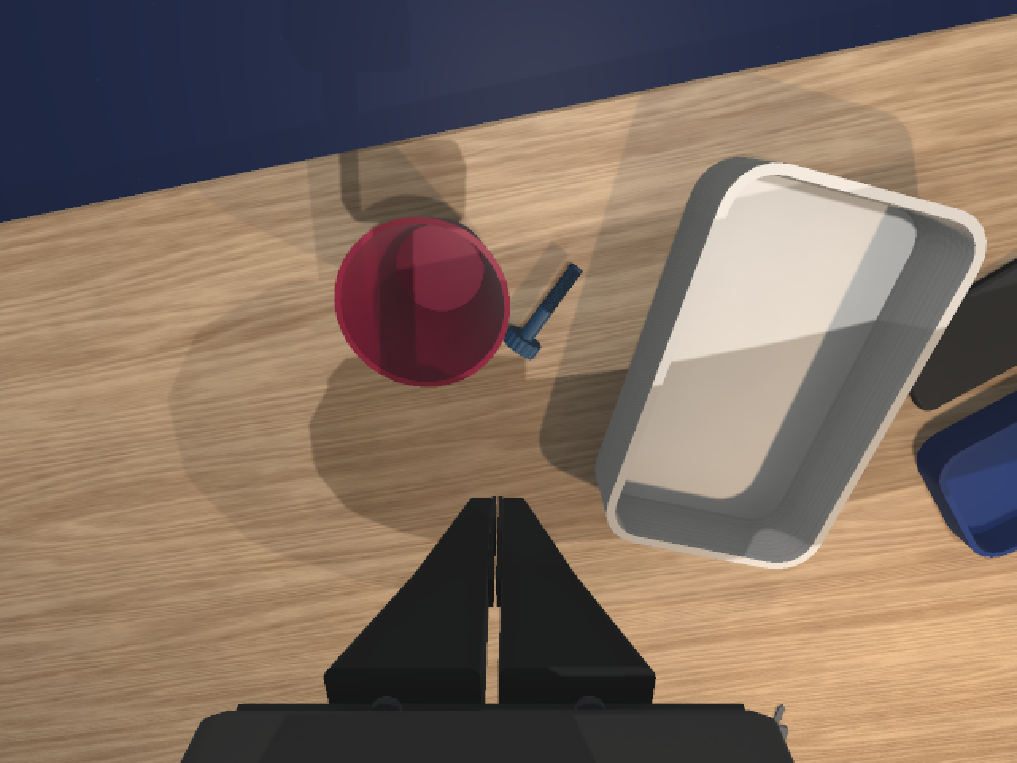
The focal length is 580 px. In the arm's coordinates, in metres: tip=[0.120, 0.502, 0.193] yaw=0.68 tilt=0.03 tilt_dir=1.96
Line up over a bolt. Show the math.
Bolt: pixel (552, 301)
Going straight down, the gripper lands at: (500, 337)
Error right in the image ~ 0.031 m
Error up in the image ~ -0.002 m
Image right, in the arm's axes = (cos(yaw), sin(yaw)) = (cos(0.68), sin(0.68)) = (0.778, 0.629)
Image up, in the arm's axes = (-sin(yaw), cos(yaw)) = (-0.629, 0.778)
Move = error right * image right + error up * image up = 0.031 * (0.778, 0.629) + (-0.002) * (-0.629, 0.778) = (0.025, 0.018) m
Target = tip + move = (0.120, 0.502) + (0.025, 0.018) = (0.145, 0.520) m
Length of the move = sqrt(0.025**2 + 0.018**2) = 0.031 m
Lined up already (within 0.02 m)? 0.031 >= 0.02, so no
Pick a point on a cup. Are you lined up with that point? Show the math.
Cup: pixel (421, 301)
Going straight down, the gripper lands at: (500, 337)
Error right in the image ~ -0.050 m
Error up in the image ~ -0.005 m, after correcting for the viewing angle (in raw pixels, the point is above the landing spot)
Image right, in the arm's axes = (cos(yaw), sin(yaw)) = (cos(0.68), sin(0.68)) = (0.778, 0.629)
Image up, in the arm's axes = (-sin(yaw), cos(yaw)) = (-0.629, 0.778)
Move = error right * image right + error up * image up = -0.050 * (0.778, 0.629) + (-0.005) * (-0.629, 0.778) = (-0.036, -0.035) m
Target = tip + move = (0.120, 0.502) + (-0.036, -0.035) = (0.084, 0.467) m
Length of the move = sqrt((-0.036)**2 + (-0.035)**2) = 0.050 m
Lined up (within 0.02 m)? 0.050 >= 0.02, so no
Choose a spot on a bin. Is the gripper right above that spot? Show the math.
Bin: pixel (777, 358)
Going straight down, the gripper lands at: (500, 337)
Error right in the image ~ 0.181 m
Error up in the image ~ -0.046 m
Image right, in the arm's axes = (cos(yaw), sin(yaw)) = (cos(0.68), sin(0.68)) = (0.778, 0.629)
Image up, in the arm's axes = (-sin(yaw), cos(yaw)) = (-0.629, 0.778)
Move = error right * image right + error up * image up = 0.181 * (0.778, 0.629) + (-0.046) * (-0.629, 0.778) = (0.170, 0.078) m
Target = tip + move = (0.120, 0.502) + (0.170, 0.078) = (0.290, 0.580) m
Length of the move = sqrt(0.170**2 + 0.078**2) = 0.187 m
Lined up (within 0.02 m)? 0.187 >= 0.02, so no
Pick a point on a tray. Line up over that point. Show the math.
Tray: pixel (976, 477)
Going straight down, the gripper lands at: (500, 337)
Error right in the image ~ 0.343 m
Error up in the image ~ -0.141 m
Image right, in the arm's axes = (cos(yaw), sin(yaw)) = (cos(0.68), sin(0.68)) = (0.778, 0.629)
Image up, in the arm's axes = (-sin(yaw), cos(yaw)) = (-0.629, 0.778)
Move = error right * image right + error up * image up = 0.343 * (0.778, 0.629) + (-0.141) * (-0.629, 0.778) = (0.356, 0.106) m
Target = tip + move = (0.120, 0.502) + (0.356, 0.106) = (0.476, 0.608) m
Length of the move = sqrt(0.356**2 + 0.106**2) = 0.371 m
Lined up already (within 0.02 m)? 0.371 >= 0.02, so no
